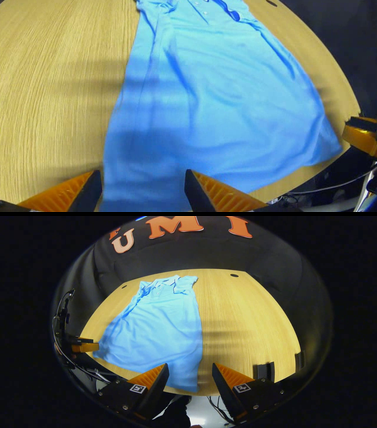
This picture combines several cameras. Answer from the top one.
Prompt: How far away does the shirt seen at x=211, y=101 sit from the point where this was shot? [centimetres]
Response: 24.6 cm.

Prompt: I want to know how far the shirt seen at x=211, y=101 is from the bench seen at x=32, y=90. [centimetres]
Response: 25.6 cm.

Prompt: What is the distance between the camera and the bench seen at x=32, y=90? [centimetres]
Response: 17.7 cm.

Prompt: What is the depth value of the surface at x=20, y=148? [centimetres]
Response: 14.1 cm.

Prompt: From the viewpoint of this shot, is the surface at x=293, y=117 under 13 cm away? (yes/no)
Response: No.

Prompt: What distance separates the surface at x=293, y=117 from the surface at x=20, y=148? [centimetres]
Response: 42.5 cm.

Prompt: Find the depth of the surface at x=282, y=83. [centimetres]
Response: 31.5 cm.

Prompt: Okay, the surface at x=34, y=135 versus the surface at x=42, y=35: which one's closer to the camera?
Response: The surface at x=34, y=135.

